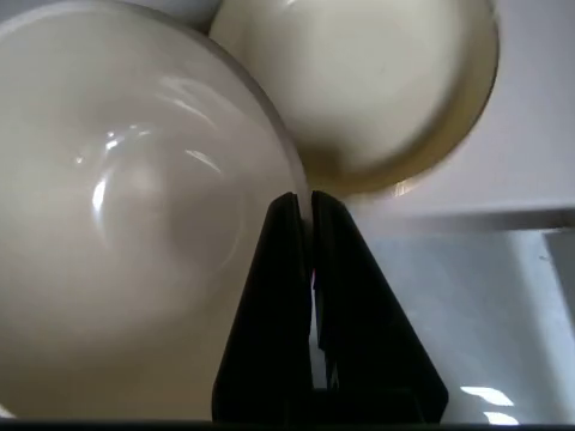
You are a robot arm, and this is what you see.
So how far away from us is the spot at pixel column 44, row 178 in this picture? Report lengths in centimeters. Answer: 16.9 cm.
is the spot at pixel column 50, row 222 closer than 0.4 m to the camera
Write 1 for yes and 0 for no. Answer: 1
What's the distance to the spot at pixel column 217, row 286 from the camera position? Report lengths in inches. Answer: 7.0 in.
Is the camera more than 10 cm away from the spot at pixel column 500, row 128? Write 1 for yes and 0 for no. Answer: 1
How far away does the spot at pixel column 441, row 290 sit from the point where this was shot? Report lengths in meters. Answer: 0.575 m.
